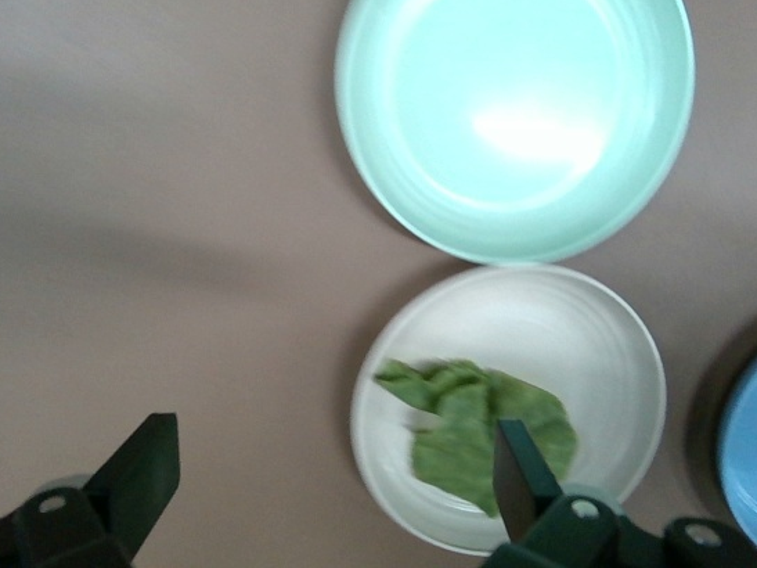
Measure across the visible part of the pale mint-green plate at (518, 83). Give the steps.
True span ≈ 20.6 cm
Edge pixels: (335, 83), (694, 83)
Span in pixels = 694 - 335 = 359 px
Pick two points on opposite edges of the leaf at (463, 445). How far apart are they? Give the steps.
True span ≈ 8.8 cm
Edge pixels: (444, 491), (495, 371)
Span in pixels = √((495 - 444)² + (491 - 371)²) = 130 px
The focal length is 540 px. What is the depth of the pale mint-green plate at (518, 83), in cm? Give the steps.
Distance = focal length × true span / span in pixels = 540 × 20.6 / 359 = 31.0 cm
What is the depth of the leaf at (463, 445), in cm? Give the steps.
Distance = focal length × true span / span in pixels = 540 × 8.8 / 130 = 36.6 cm
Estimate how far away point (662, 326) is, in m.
0.355
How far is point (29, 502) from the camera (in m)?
0.105
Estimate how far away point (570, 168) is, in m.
0.323
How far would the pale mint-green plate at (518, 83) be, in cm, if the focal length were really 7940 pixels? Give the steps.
Distance = focal length × true span / span in pixels = 7940 × 20.6 / 359 = 455.6 cm
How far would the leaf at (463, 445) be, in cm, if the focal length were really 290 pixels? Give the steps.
Distance = focal length × true span / span in pixels = 290 × 8.8 / 130 = 19.6 cm
